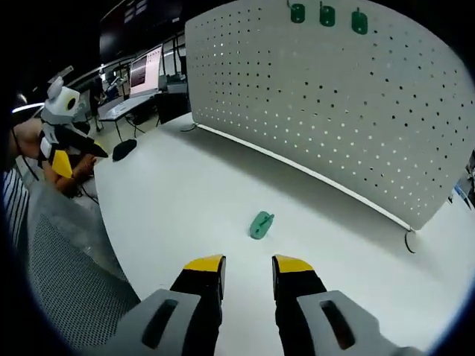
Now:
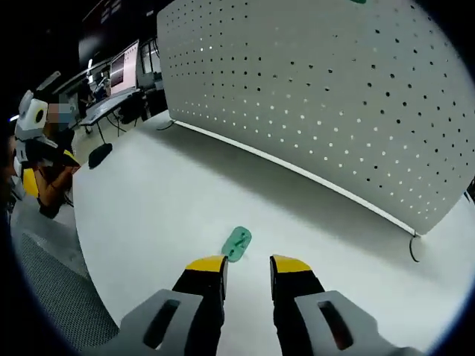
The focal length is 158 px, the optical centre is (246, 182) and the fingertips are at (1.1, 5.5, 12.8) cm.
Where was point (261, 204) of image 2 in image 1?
[278, 196]
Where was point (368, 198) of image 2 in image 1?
[365, 195]
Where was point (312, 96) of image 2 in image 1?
[320, 110]
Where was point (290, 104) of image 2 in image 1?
[302, 116]
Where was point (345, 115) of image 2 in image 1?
[347, 126]
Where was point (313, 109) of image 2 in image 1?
[321, 121]
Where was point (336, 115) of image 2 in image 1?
[339, 126]
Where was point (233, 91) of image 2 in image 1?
[254, 101]
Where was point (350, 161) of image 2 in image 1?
[351, 163]
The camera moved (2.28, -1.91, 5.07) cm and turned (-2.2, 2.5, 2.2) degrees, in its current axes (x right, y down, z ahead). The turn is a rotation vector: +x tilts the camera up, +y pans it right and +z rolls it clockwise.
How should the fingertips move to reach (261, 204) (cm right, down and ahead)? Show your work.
Match in image 1: (278, 196)
Lens distortion: small
With the camera's turn undone = (278, 196) rotated by (2.2, -2.5, -2.2) degrees = (271, 189)
Shift in y = 189 - 204 = -15 px
Pixels from centre = 189 - 182 = 7 px
Depth = (focal length · move down - pixels from centre · move ahead) / shift = (158 · (-1.91) - 7 · 5.07) / (-15) = (-301.78 - 35.49) / (-15) = -337.27 / (-15) = 22.5 cm
Right of the camera = (x - centre x) · depth / focal length = (261 - 246) · 22.5 / 158 = 2.1 cm
Down from the camera = (y - centre y) · depth / focal length = (204 - 182) · 22.5 / 158 = 3.1 cm
Offset = (right, down, depth) - fingertips = (2.1, 3.1, 22.5) - (1.1, 5.5, 12.8) = (1.0, -2.4, 9.7) cm
Between the fingers? no
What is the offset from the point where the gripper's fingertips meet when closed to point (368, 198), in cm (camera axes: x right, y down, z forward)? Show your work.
Match in image 1: (365, 195)
Lens distortion: too large to triangulate
Depth ≈ 20.3 cm
Right of the camera ≈ 20.1 cm
Down from the camera ≈ 2.7 cm
Offset = (right, down, depth) - fingertips = (20.1, 2.7, 20.3) - (1.1, 5.5, 12.8) = (19.0, -2.8, 7.5) cm
Between the fingers? no
